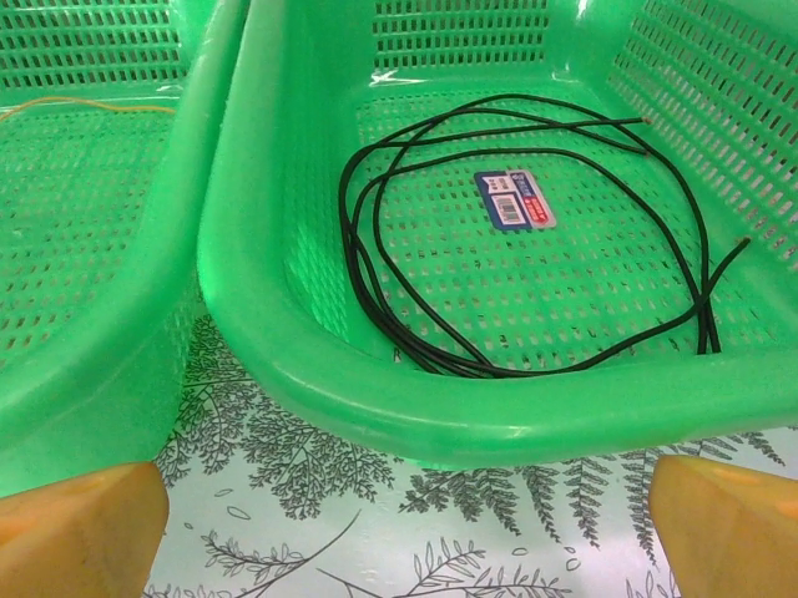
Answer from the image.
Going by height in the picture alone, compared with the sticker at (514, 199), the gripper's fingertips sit lower.
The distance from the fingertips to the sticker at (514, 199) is 8.2 in.
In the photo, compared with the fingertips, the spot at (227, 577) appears lower.
